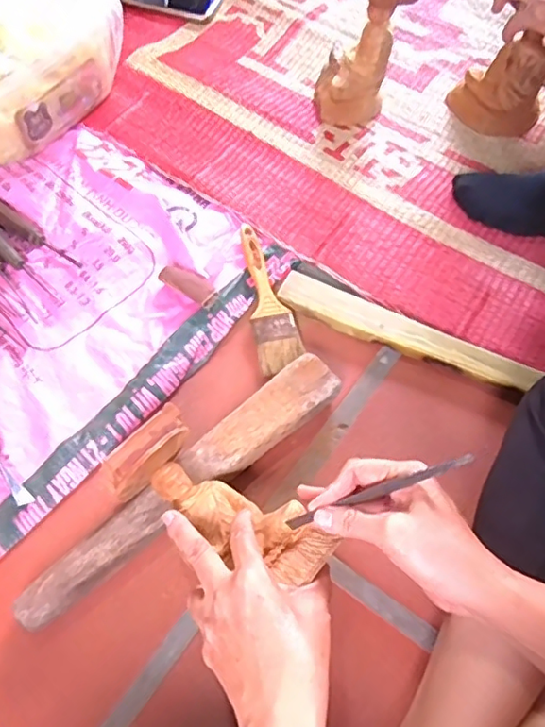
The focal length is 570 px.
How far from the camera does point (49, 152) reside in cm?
71.7

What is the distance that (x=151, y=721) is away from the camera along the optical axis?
1.394 ft

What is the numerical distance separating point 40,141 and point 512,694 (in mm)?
742

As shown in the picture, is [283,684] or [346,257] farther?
[346,257]

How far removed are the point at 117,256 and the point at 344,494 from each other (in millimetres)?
381

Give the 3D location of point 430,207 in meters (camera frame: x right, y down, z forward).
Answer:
(0.189, -0.188, 0.694)

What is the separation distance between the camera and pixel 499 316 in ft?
2.024

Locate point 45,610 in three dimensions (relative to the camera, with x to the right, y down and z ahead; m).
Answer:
(-0.175, 0.191, 0.431)

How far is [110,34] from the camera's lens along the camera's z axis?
717 millimetres

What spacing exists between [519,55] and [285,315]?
43.0 cm

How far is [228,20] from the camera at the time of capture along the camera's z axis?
87.4 cm

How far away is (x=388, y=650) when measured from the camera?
455mm

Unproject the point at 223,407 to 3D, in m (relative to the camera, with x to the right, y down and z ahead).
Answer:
(-0.049, 0.044, 0.560)

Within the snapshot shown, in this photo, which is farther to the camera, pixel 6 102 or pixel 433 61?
pixel 433 61

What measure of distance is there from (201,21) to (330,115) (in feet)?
0.961

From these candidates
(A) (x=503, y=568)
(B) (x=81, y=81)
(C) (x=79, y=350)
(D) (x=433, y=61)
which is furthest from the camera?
(D) (x=433, y=61)

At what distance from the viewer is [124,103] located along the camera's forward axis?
0.765 metres

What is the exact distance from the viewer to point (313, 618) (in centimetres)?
35.8

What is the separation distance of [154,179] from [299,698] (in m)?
0.582

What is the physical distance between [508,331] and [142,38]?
0.674 meters

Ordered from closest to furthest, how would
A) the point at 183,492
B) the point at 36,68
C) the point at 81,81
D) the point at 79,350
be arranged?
the point at 183,492, the point at 79,350, the point at 36,68, the point at 81,81

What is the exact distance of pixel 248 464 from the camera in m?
0.501

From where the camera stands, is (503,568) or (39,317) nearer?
(503,568)
